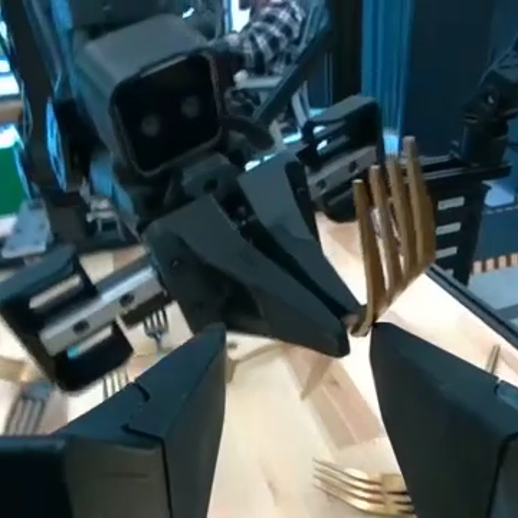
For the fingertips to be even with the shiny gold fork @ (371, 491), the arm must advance 11.9cm.
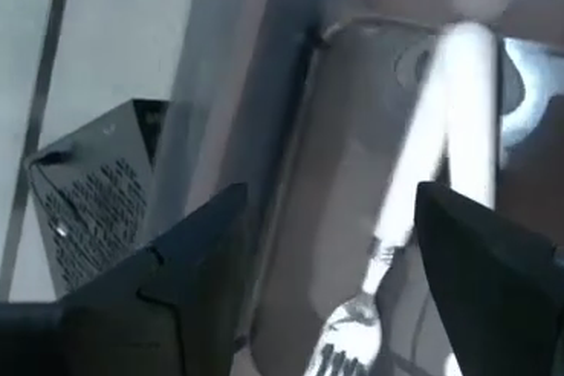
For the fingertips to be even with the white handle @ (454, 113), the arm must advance 7.2cm.
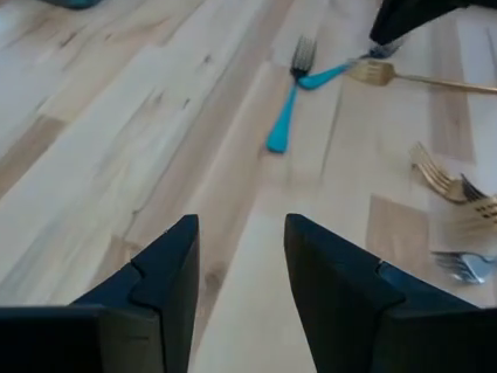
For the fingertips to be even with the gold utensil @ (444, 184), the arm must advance 20.0cm.
